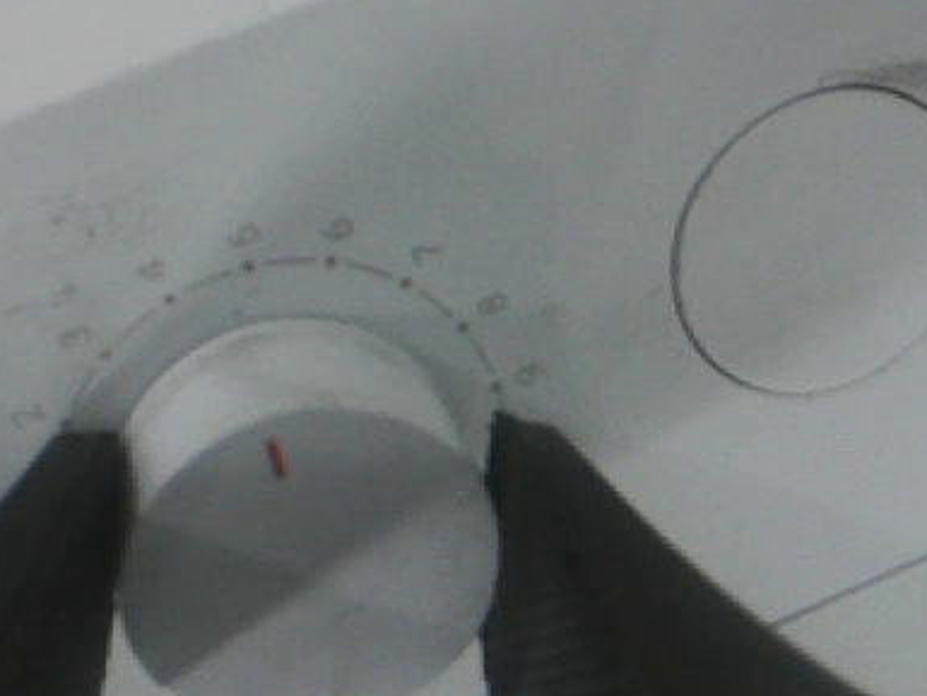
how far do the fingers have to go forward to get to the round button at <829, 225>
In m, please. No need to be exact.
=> 0.02
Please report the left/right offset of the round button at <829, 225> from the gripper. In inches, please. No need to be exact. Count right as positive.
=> 2
